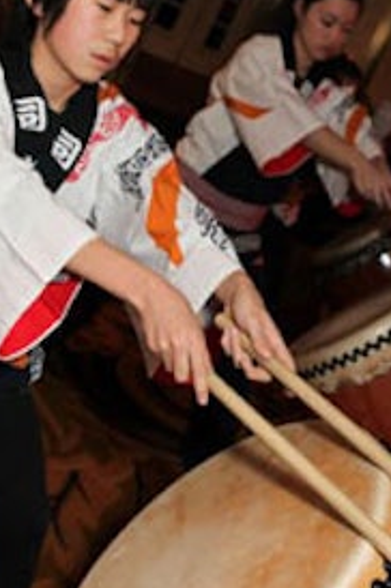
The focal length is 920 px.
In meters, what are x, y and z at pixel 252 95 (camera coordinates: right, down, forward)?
(0.16, -0.55, 2.52)

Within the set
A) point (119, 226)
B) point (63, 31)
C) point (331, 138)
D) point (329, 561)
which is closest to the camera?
point (329, 561)

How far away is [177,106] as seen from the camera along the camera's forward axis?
26.4 feet

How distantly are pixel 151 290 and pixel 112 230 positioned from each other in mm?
463

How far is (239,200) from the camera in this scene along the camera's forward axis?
8.79 ft

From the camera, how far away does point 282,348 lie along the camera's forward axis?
1.42 meters

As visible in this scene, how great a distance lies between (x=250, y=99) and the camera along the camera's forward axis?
253cm

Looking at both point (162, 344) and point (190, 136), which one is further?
point (190, 136)

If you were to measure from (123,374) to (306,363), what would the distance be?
5.14ft

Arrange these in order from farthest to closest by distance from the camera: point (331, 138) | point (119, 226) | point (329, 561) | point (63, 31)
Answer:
point (331, 138) → point (119, 226) → point (63, 31) → point (329, 561)

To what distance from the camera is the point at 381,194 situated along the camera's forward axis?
95.3 inches

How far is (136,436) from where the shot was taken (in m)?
3.08

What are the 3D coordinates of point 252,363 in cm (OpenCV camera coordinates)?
(9, 11, 147)

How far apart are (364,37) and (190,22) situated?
80.2 inches

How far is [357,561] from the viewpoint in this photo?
109cm

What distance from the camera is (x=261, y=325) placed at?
1.46 m

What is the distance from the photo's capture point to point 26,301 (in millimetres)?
1265

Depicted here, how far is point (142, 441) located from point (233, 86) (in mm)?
1212

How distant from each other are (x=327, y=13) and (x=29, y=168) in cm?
141

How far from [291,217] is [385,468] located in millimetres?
2116

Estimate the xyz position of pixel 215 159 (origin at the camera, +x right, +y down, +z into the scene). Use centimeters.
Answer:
(6, -39, 269)

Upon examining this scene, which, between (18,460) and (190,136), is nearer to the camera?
(18,460)

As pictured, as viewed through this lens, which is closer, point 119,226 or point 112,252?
point 112,252
